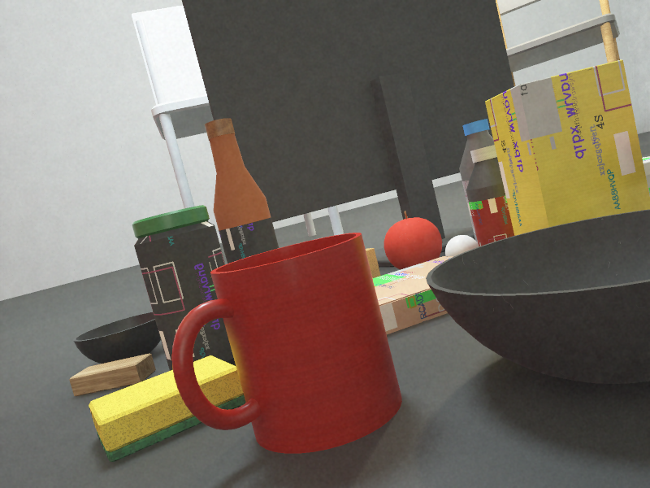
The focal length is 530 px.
I need to know which is nearer the camera, the jar at (182, 276) or the monitor at (350, 94). Answer: jar
I need to know which is nearer the camera, the bowl at (120, 341) or the box at (569, 148). Answer: box
I need to know which is nearer the camera, the point at (145, 404) or the point at (362, 232). Answer: point at (145, 404)
I need to know which is nearer the camera, the point at (591, 326) or the point at (230, 401). Answer: point at (591, 326)
I need to know which is nearer the camera, the point at (388, 458) or the point at (218, 187). Answer: point at (388, 458)
I'm wondering how far the bowl at (120, 341) is from the jar at (182, 276). Give it in cm. A rough figure will do. Digits only. Answer: 16
Estimate the distance from the camera to the point at (447, 241). Give it in cm. A rough figure will do. Digits only. Answer: 82
The box at (569, 148) is how far from the monitor at (350, 94), in cm? A rough figure will do. Digits only. Answer: 45
